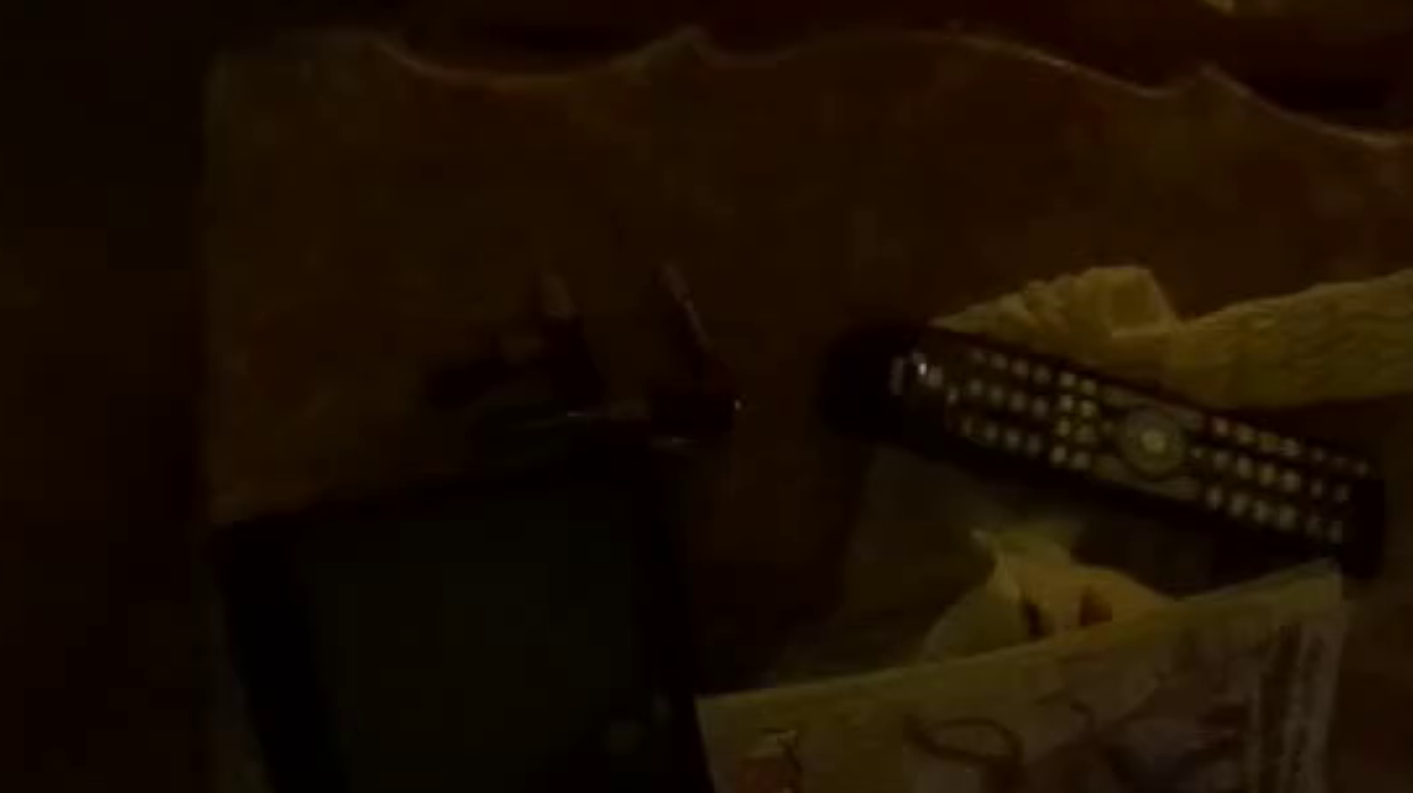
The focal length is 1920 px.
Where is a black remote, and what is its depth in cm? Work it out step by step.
Location: (998, 409)
Edges: (839, 362), (1386, 516)
Size in the image = √((1386 - 839)² + (516 - 362)²) = 568 px
Actual size ≈ 20.8 cm
Distance from the camera = focal length · actual size / size in the image = 1920 · 20.8 / 568 = 70.3 cm
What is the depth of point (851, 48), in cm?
67.5
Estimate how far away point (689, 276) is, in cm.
70.9
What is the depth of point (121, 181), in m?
1.25
